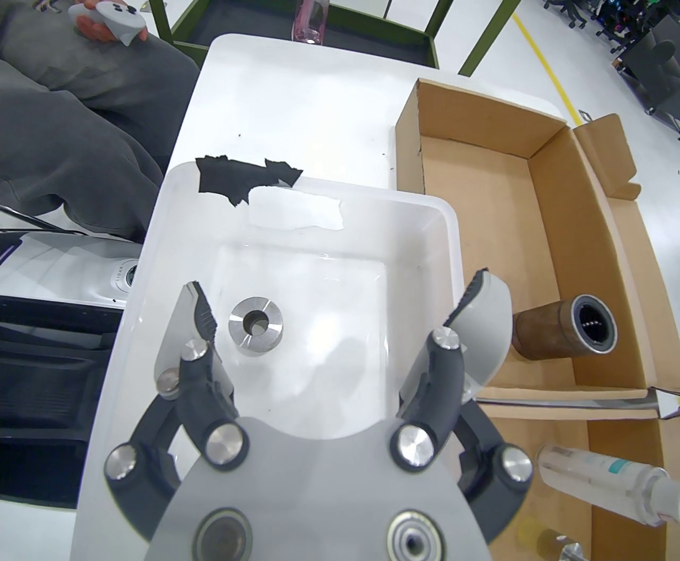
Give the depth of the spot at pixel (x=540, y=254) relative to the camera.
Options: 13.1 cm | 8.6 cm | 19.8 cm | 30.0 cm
30.0 cm
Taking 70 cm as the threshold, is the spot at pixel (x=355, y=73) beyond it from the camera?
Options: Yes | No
No
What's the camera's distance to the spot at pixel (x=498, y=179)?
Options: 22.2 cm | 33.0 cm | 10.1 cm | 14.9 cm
33.0 cm
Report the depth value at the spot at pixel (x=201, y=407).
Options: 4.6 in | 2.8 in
2.8 in
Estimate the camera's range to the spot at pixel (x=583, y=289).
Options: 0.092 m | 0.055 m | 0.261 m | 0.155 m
0.261 m
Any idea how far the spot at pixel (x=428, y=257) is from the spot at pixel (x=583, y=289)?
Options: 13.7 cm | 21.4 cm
21.4 cm
